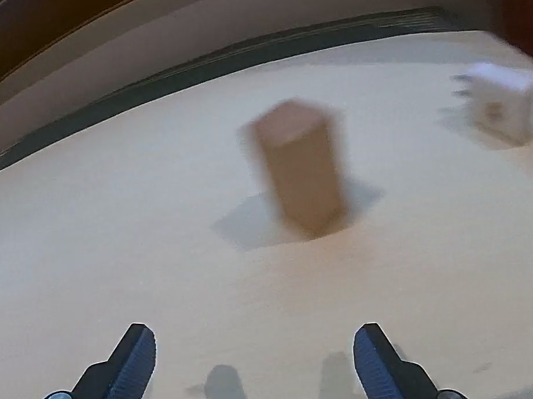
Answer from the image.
[INFO] width across the tan block at <294, 137> (meters): 0.033
